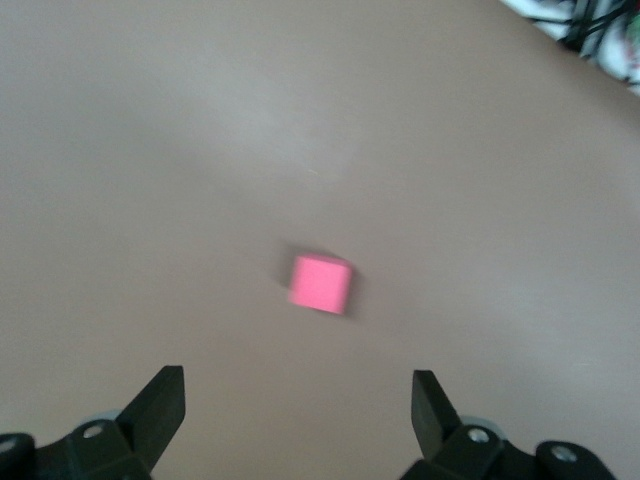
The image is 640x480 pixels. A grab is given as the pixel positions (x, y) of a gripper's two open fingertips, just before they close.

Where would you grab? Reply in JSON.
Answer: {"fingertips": [[293, 273], [352, 287]]}

